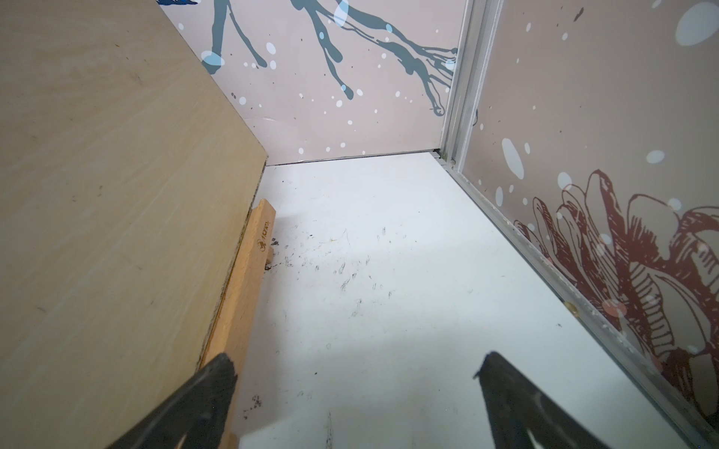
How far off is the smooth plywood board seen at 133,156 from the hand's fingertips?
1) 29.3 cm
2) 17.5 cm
2)
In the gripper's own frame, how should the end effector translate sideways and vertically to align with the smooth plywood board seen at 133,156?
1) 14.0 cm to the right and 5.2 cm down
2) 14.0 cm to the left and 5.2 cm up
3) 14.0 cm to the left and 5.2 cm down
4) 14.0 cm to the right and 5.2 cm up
2)
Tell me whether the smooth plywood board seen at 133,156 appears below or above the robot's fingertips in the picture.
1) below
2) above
2)
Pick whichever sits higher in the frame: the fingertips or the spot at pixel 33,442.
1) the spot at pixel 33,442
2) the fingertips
2)
